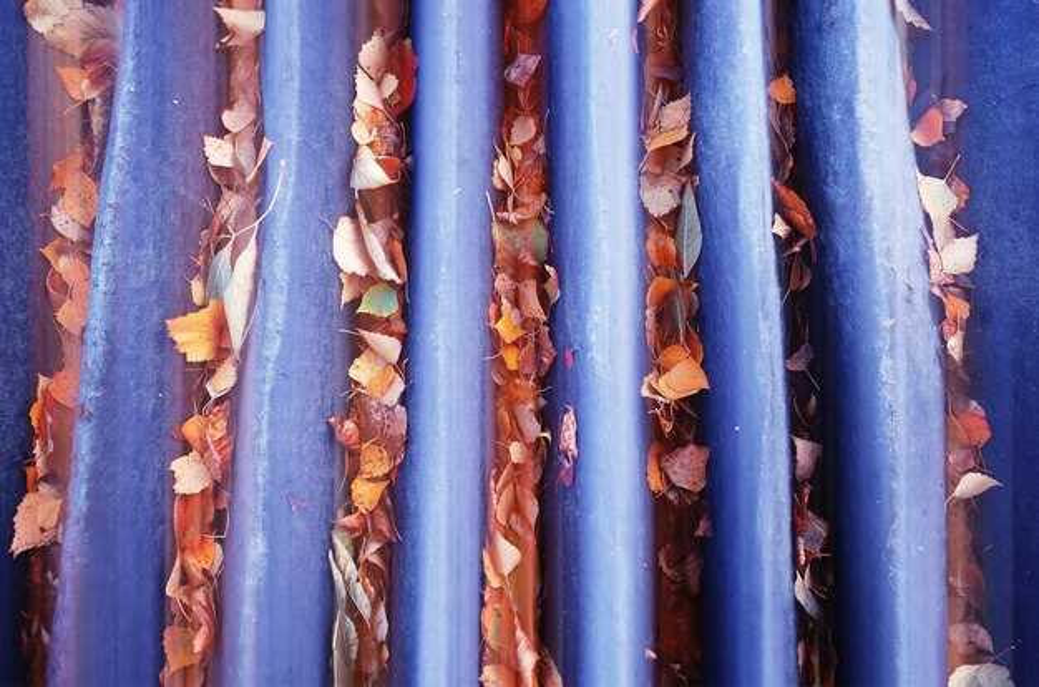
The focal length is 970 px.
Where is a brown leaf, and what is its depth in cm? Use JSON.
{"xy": [199, 332], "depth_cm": 58.1}
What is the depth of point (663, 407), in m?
0.60
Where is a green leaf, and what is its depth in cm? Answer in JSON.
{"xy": [689, 233], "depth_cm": 60.2}
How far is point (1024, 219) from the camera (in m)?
0.61
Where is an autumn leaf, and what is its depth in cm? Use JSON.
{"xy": [241, 294], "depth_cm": 57.3}
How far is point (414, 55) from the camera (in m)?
0.59
